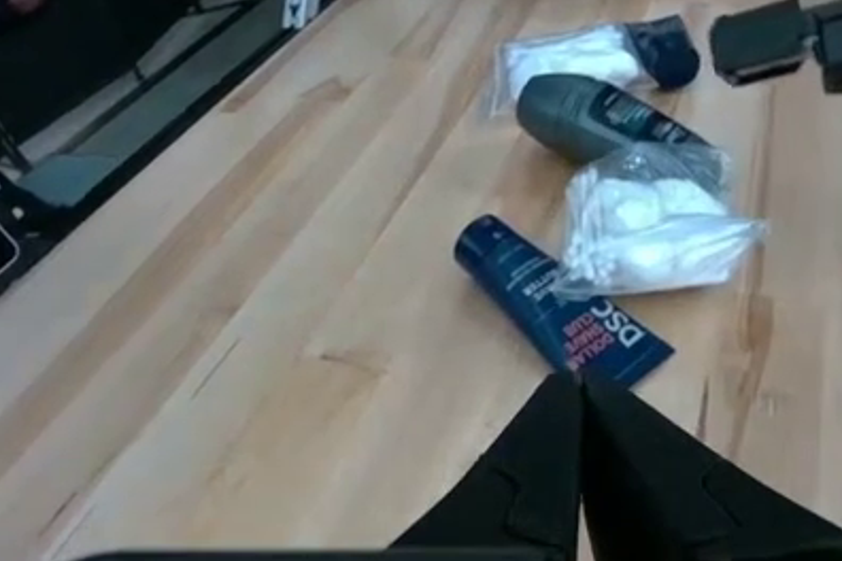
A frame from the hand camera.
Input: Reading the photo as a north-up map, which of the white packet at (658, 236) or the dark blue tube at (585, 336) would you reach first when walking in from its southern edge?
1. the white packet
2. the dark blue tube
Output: 2. the dark blue tube
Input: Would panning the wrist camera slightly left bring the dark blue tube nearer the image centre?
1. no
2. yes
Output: 1. no
